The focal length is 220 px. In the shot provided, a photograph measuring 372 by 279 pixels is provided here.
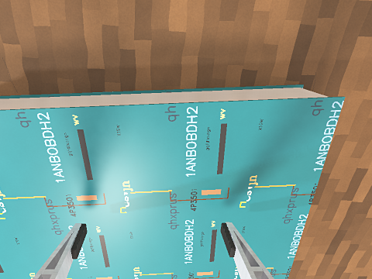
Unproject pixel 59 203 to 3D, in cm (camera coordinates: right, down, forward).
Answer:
(-6.8, 3.5, 11.1)

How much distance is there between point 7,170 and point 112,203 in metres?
0.054

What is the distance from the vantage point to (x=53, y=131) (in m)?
0.094

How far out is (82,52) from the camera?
11.0 centimetres

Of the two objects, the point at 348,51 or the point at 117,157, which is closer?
the point at 117,157

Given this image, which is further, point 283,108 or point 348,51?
point 348,51

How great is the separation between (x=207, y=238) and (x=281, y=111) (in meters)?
0.084

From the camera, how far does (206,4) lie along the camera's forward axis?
0.110 m

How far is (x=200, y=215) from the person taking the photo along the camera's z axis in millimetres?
125

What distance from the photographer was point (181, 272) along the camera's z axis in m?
0.144

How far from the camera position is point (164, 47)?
115mm

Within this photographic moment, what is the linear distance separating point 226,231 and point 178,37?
10.1 centimetres

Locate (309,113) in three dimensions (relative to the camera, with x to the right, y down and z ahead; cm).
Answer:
(5.6, -1.2, 10.8)

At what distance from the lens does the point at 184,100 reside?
4.25 inches

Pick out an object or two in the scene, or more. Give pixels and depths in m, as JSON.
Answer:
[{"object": "book", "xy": [129, 177], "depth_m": 0.109}]

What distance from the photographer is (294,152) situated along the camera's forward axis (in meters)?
0.116

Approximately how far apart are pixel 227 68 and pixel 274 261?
0.126 m
